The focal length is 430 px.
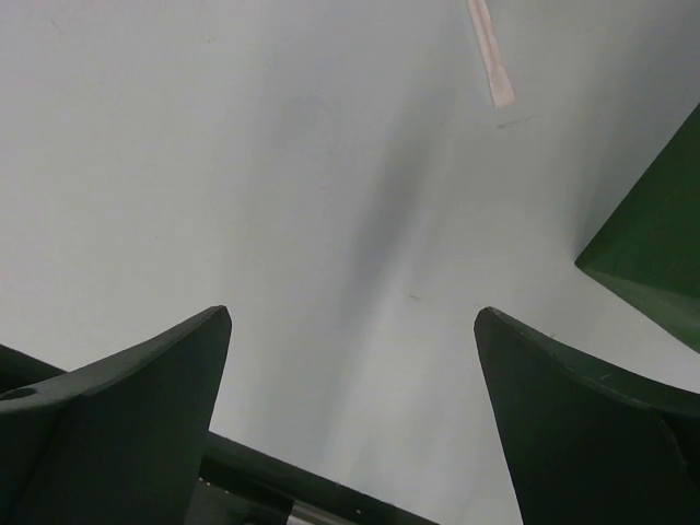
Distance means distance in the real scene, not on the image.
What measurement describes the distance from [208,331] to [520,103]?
0.27 m

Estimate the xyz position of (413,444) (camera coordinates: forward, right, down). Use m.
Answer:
(0.334, 0.046, 0.140)

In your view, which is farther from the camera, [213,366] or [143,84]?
[143,84]

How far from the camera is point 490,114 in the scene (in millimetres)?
297

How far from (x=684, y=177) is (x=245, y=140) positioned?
285mm

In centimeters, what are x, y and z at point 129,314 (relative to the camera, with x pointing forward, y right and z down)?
(33.9, -18.0, 3.9)

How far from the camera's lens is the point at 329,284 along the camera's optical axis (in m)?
0.32

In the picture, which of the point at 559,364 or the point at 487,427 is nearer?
the point at 559,364

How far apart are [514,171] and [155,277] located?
281mm

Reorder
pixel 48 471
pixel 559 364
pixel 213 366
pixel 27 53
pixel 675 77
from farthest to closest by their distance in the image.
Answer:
pixel 27 53
pixel 675 77
pixel 213 366
pixel 559 364
pixel 48 471

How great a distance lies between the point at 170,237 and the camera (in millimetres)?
328

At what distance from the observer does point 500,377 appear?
12.5 centimetres

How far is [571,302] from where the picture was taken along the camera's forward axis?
30.9cm

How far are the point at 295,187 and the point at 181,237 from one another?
9.8 cm

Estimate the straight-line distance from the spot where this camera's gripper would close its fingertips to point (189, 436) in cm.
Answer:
6.3

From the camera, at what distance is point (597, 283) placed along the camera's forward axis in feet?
1.00

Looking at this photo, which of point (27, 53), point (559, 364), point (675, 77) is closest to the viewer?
point (559, 364)

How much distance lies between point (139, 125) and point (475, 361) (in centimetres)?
30.8

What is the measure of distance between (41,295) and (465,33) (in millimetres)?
383

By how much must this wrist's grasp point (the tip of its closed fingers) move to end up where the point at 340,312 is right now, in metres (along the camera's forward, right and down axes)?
(0.175, -0.010, 0.019)

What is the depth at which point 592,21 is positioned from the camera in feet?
0.93

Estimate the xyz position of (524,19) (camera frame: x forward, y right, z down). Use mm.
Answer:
(287, 115, -167)

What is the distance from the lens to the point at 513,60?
0.29 meters

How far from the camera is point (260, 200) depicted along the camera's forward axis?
31.8 centimetres

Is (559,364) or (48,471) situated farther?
(559,364)

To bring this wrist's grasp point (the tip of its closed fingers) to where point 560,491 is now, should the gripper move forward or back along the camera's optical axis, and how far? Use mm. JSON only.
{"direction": "back", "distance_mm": 61}

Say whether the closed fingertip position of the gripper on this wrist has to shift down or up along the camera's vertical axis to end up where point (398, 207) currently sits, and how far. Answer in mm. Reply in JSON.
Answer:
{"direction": "up", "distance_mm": 59}
